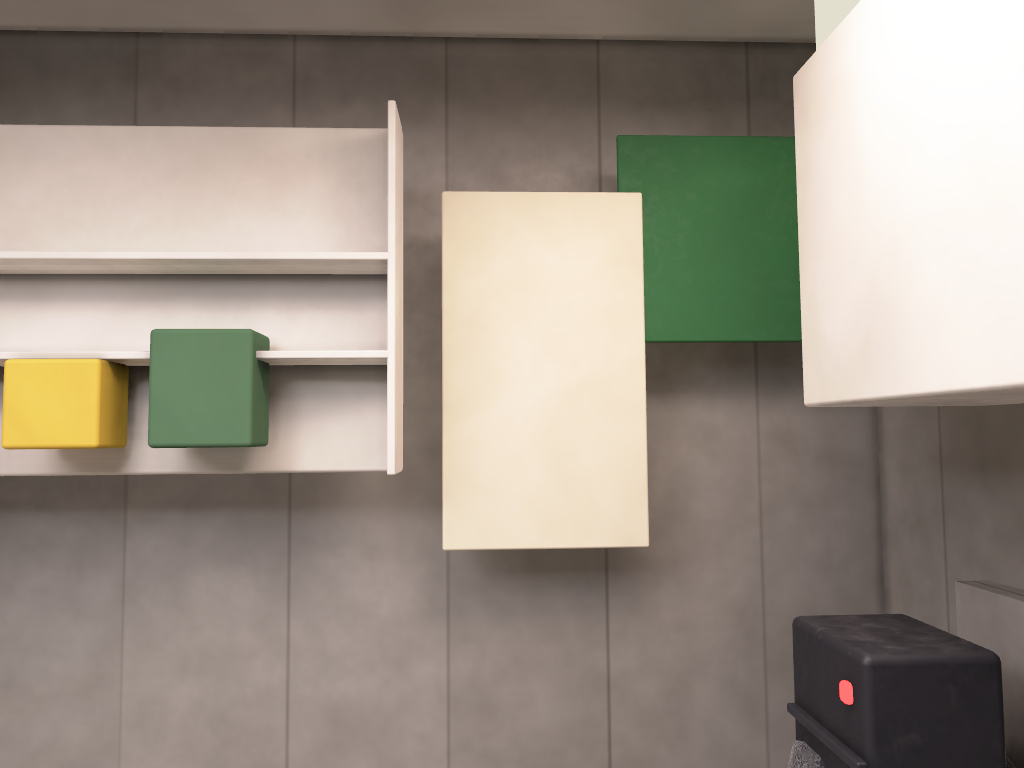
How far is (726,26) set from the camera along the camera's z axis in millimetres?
2367

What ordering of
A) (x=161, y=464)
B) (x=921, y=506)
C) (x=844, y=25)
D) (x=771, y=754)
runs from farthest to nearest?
(x=771, y=754)
(x=921, y=506)
(x=161, y=464)
(x=844, y=25)

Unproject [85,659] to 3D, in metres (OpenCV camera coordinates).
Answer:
(-1.248, 0.806, 2.237)

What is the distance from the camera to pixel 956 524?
200.4 centimetres

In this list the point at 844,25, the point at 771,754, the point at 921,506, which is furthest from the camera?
the point at 771,754

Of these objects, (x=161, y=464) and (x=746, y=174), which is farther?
(x=746, y=174)

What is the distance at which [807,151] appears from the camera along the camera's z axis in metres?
1.69

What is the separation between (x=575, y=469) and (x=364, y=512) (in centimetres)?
66.6

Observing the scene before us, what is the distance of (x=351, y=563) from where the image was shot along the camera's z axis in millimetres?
2291

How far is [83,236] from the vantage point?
1.99m

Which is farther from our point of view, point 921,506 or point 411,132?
point 411,132

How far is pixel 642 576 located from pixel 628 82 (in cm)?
155.0

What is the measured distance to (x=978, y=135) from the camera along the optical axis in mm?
1119

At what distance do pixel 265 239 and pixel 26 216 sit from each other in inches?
24.28

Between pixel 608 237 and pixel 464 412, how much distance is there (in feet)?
2.10

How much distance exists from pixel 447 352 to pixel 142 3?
1355 millimetres

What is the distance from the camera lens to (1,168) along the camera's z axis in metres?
1.99

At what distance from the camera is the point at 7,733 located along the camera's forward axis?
7.259 feet

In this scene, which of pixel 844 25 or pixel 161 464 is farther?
pixel 161 464

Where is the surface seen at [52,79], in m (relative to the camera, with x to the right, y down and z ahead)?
(-1.411, -0.935, 2.347)

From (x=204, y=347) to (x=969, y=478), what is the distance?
192.2cm

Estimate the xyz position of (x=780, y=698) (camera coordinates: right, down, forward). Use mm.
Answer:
(816, 956, 2324)

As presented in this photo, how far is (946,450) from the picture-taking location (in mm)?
2045
